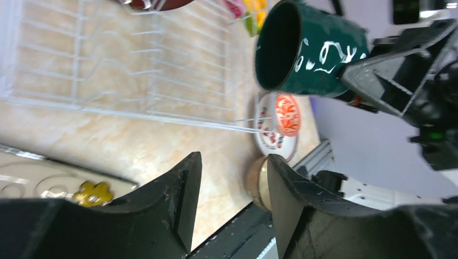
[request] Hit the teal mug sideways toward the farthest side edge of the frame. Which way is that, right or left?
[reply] left
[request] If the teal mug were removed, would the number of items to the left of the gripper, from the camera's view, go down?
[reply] no
